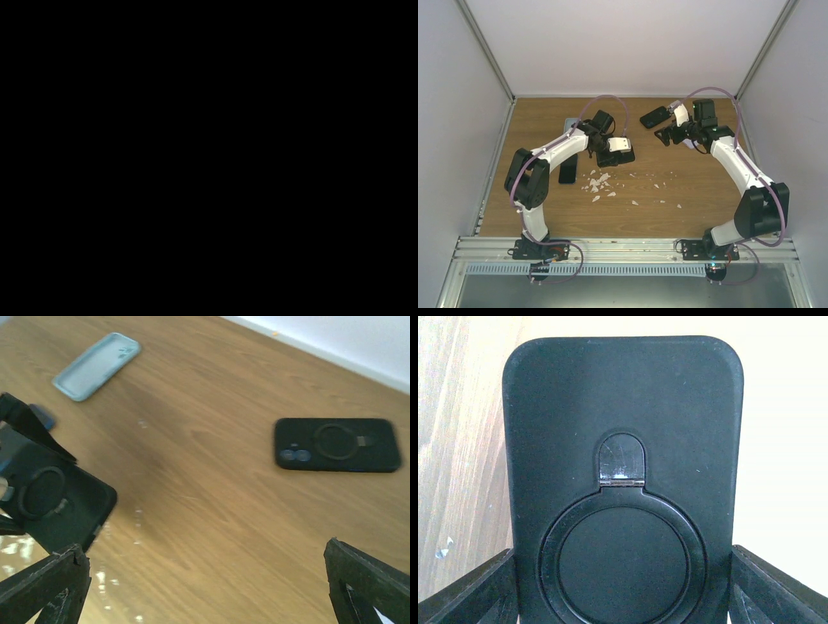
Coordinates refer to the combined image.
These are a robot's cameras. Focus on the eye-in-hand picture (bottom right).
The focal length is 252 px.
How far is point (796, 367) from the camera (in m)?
0.162
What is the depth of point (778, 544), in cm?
16.5
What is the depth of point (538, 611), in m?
0.081
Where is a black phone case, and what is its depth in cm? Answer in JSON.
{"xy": [623, 463], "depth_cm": 7.5}
